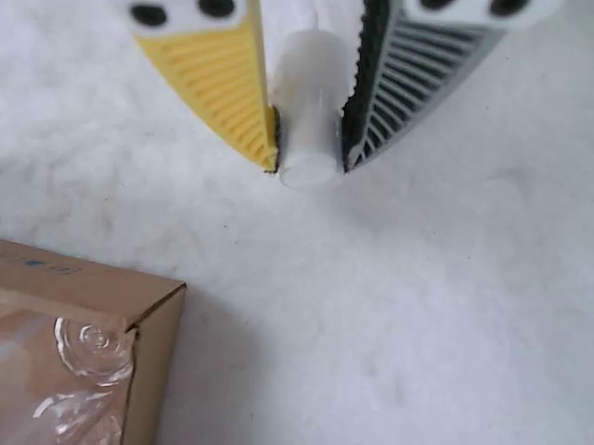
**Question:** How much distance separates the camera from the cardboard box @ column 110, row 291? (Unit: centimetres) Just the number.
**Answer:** 12.5

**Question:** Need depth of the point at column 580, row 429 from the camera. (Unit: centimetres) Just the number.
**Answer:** 18.1

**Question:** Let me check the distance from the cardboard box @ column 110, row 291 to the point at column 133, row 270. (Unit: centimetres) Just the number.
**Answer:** 3.9

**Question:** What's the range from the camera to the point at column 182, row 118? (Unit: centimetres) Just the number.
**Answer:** 15.8

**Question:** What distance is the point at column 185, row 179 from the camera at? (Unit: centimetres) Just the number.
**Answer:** 16.1

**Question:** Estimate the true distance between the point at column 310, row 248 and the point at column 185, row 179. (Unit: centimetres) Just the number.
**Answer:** 5.5

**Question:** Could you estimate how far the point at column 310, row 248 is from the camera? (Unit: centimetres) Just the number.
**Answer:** 16.6

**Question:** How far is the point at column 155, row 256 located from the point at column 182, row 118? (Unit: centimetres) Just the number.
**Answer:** 5.4

